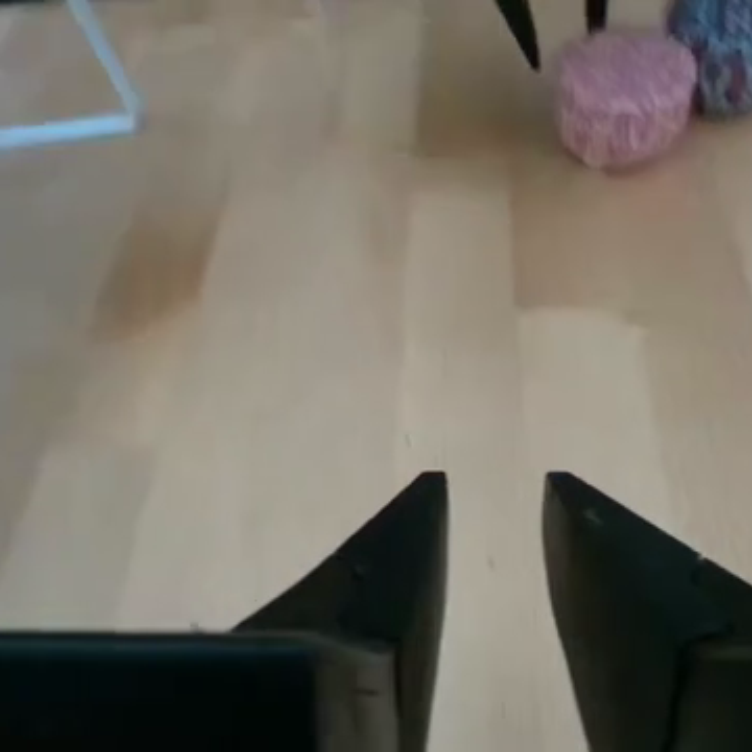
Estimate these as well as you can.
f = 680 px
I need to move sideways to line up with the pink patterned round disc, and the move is 3 inches to the right.
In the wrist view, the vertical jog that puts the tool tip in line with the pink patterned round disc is 3 inches up.
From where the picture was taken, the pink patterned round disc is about 12 inches away.
